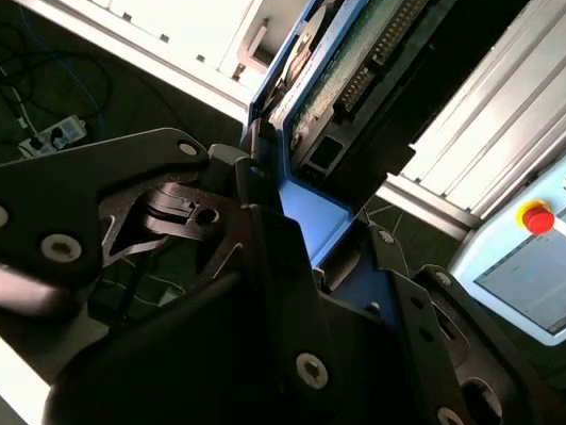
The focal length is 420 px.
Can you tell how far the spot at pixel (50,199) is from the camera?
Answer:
Maybe 7.4 cm.
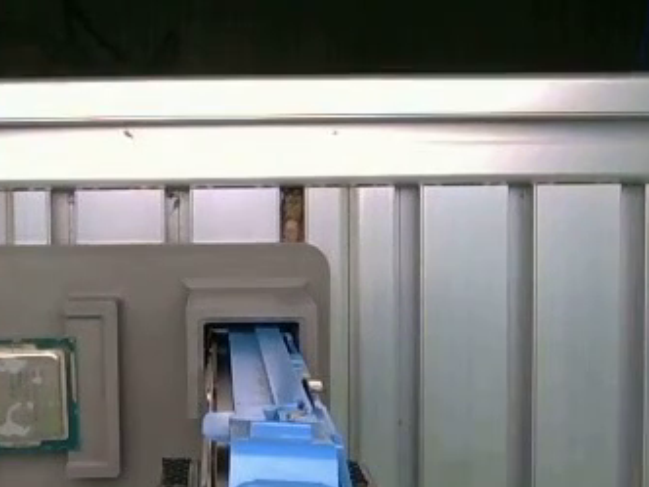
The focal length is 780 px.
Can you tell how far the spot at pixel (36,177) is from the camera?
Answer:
Maybe 25.8 cm.
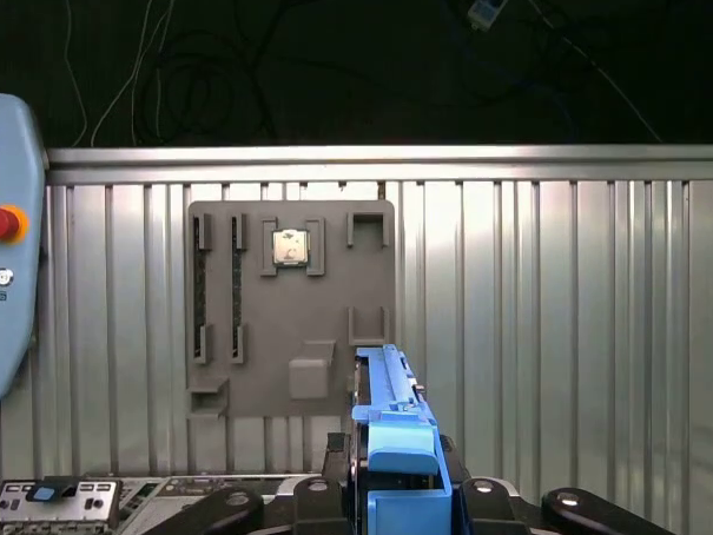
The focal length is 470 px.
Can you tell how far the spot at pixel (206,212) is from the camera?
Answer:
Maybe 46.8 cm.
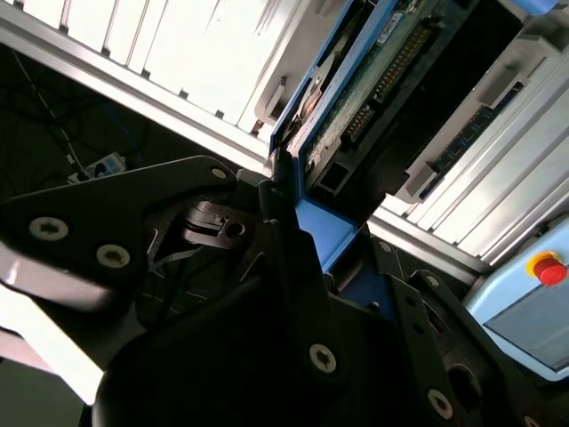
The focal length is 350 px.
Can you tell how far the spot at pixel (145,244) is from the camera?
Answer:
Maybe 7.5 cm.
